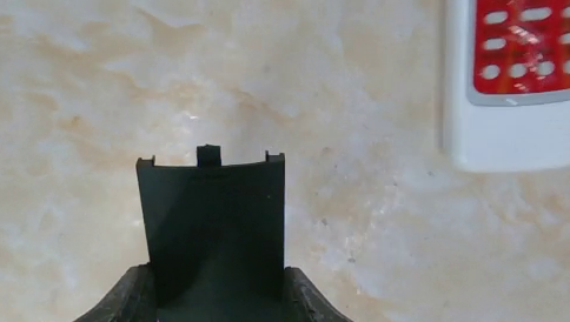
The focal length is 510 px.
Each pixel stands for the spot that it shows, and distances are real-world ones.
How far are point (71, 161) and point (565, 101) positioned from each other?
20.1 centimetres

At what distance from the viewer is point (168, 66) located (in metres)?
0.213

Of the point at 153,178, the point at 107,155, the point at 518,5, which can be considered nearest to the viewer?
the point at 153,178

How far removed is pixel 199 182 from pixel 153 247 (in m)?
0.023

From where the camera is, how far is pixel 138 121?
0.217m

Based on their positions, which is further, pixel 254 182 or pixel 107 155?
pixel 107 155

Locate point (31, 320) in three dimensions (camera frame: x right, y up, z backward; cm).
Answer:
(-12.5, -7.8, -23.4)

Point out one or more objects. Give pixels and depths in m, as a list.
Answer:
- small black battery cover (211, 217): 0.130 m
- red keypad (524, 28): 0.197 m

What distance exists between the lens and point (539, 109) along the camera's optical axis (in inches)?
8.01

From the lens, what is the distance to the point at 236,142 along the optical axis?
219mm

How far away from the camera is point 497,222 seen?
0.229 m

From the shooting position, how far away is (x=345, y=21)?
0.694ft

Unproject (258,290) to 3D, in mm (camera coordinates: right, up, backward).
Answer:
(-8, -36, -140)

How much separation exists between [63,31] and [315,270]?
150 mm

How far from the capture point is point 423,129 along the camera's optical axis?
0.221 metres

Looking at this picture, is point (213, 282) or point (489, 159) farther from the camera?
point (489, 159)

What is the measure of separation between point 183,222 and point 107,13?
4.66 inches

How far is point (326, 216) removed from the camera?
0.227 meters
